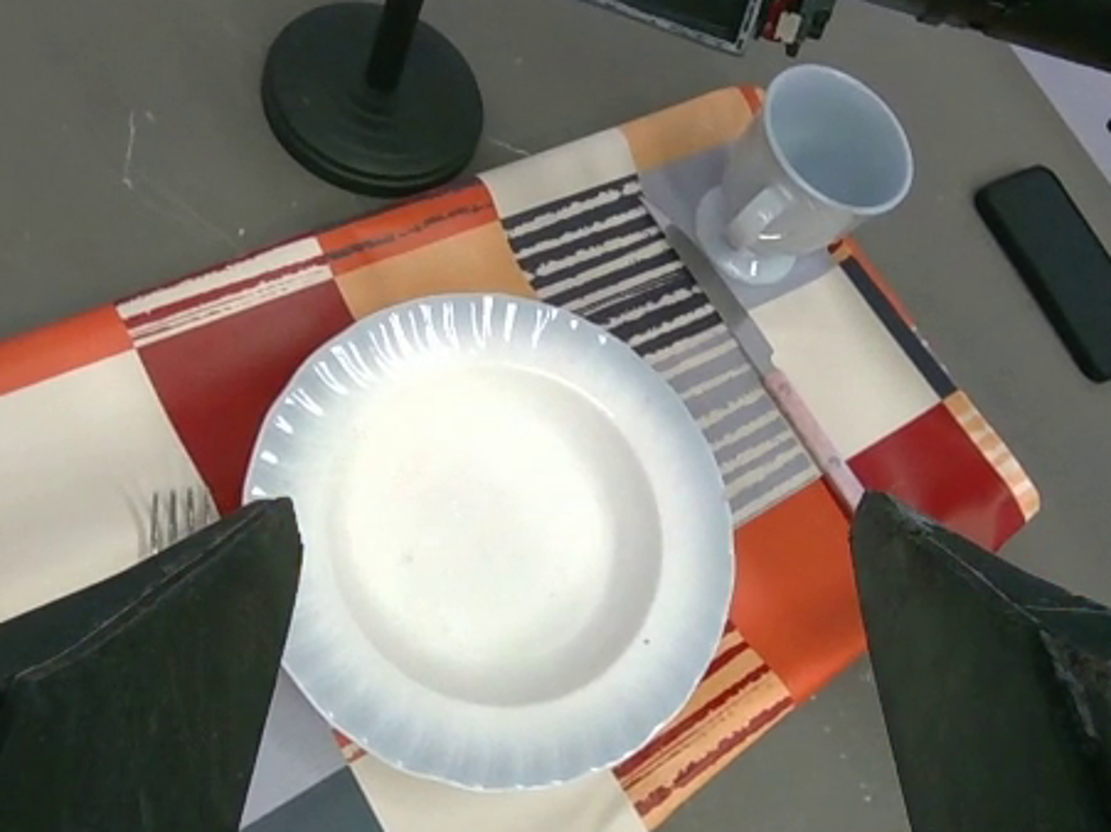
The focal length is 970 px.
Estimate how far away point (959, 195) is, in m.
0.638
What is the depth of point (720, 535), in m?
0.428
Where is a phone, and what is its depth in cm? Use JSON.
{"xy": [1030, 212], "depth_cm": 64.1}
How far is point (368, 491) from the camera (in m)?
0.401
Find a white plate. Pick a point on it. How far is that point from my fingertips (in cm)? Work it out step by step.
Where the fingertips would meet: at (570, 521), depth ≈ 14.9 cm
White plate: at (506, 488), depth ≈ 42.8 cm
Ahead = object depth - fingertip depth = 42.8 - 14.9 = 27.9 cm
Right of the fingertips ≈ -2.7 cm
Down from the fingertips ≈ 2.1 cm
Distance = √(ahead² + right² + down²) = √(27.9² + (-2.7)² + 2.1²) = 28.1 cm
